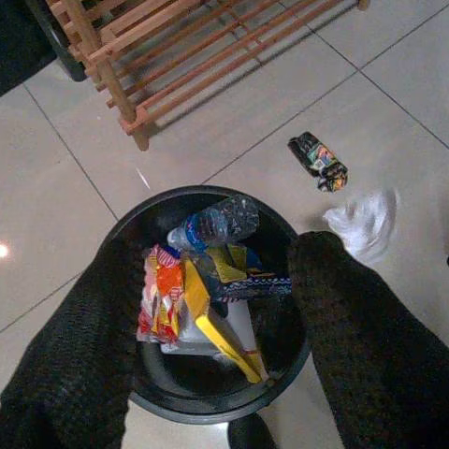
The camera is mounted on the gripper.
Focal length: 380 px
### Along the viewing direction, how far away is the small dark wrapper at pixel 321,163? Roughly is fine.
67 centimetres

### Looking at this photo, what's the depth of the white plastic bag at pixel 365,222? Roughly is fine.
65 centimetres

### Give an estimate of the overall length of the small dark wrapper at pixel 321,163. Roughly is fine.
12 centimetres

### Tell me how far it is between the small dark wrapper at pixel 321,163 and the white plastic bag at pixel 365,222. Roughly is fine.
13 centimetres

